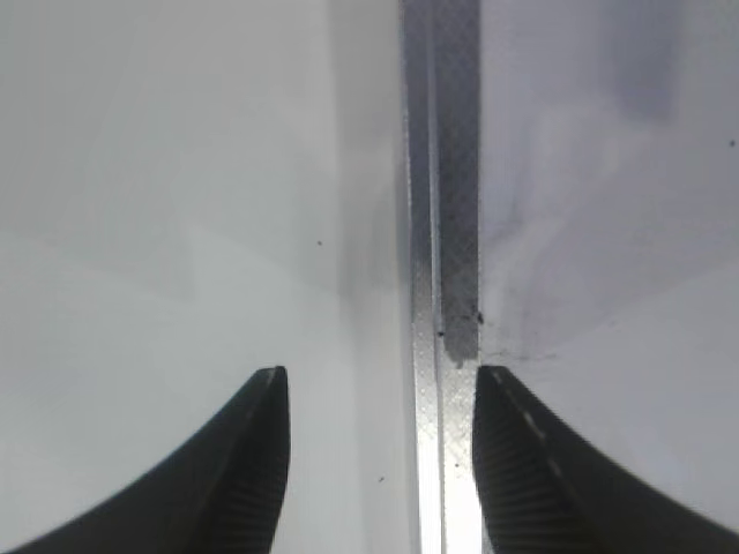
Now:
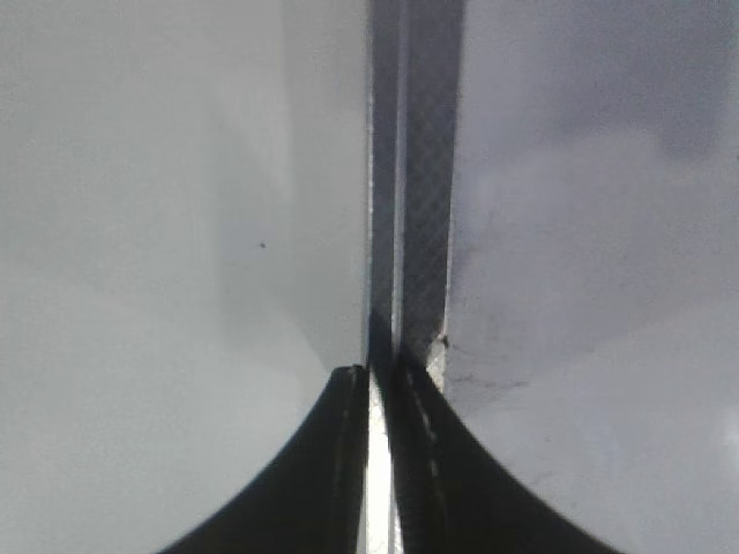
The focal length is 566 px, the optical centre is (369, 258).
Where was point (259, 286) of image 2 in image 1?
[320, 279]
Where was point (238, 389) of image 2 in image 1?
[304, 370]
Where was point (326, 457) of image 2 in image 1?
on the gripper
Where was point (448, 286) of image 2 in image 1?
[480, 270]
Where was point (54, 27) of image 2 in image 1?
[159, 77]
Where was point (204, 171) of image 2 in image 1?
[275, 184]
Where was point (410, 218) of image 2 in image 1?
[444, 213]
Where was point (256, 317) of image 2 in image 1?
[318, 306]
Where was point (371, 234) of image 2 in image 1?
[412, 229]
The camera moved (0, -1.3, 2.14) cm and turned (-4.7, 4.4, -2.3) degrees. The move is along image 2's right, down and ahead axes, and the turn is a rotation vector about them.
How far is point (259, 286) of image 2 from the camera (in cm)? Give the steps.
In image 1: (320, 279)
Lens distortion: small
With the camera's turn undone = (320, 279) rotated by (4.7, -4.4, 2.3) degrees = (276, 230)
Disparity in y = 230 - 286 = -56 px
Pixels from centre = 230 - 258 = -28 px
Depth = (focal length × move down - pixels from centre × move ahead) / disparity = (566 × (-1.3) - (-28) × 2.14) / (-56) = (-735.8 - (-59.92)) / (-56) = -675.88 / (-56) = 12.1 cm
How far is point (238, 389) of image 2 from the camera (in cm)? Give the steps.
In image 1: (304, 370)
Lens distortion: small
With the camera's turn undone = (304, 370) rotated by (4.7, -4.4, 2.3) degrees = (257, 320)
Disparity in y = 320 - 389 = -69 px
Pixels from centre = 320 - 258 = 62 px
Depth = (focal length × move down - pixels from centre × move ahead) / disparity = (566 × (-1.3) - 62 × 2.14) / (-69) = (-735.8 - 132.68) / (-69) = -868.48 / (-69) = 12.6 cm
